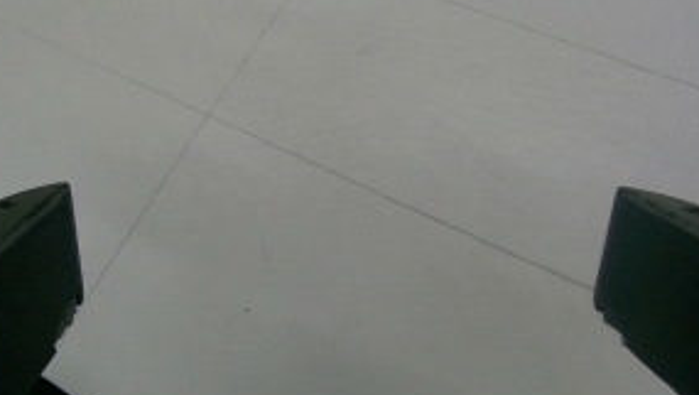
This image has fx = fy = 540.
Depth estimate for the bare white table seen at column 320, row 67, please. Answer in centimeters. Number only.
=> 21.4
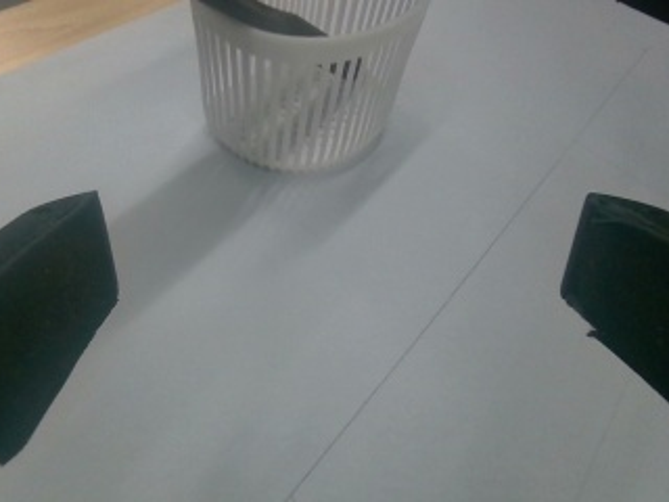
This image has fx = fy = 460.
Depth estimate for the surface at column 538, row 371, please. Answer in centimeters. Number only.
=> 23.0
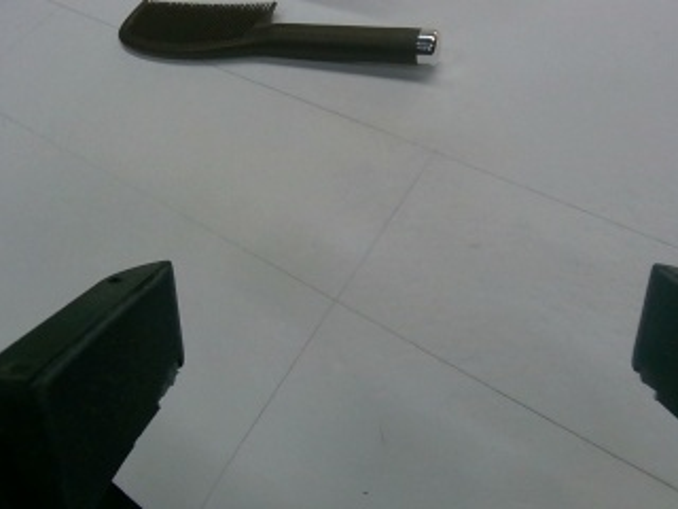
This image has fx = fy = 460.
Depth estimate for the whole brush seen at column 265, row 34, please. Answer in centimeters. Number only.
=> 27.5
